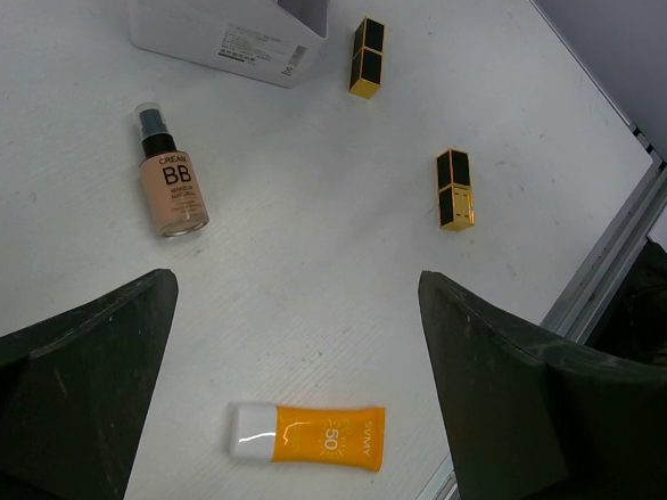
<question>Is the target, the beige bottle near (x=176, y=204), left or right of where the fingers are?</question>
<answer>Easy: left.</answer>
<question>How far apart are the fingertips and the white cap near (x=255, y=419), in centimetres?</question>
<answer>It's 18.8 centimetres.</answer>
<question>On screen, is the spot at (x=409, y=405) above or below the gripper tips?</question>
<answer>In the picture, the spot at (x=409, y=405) is below the gripper tips.</answer>
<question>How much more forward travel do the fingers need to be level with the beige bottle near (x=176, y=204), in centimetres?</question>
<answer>The beige bottle near (x=176, y=204) is 12.2 centimetres ahead.</answer>
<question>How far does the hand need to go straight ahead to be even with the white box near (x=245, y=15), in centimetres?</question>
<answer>23.4 centimetres from the fingertips.</answer>
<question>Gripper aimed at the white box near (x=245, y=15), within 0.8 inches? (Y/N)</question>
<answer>N</answer>
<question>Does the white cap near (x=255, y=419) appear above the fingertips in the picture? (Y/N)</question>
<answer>N.</answer>
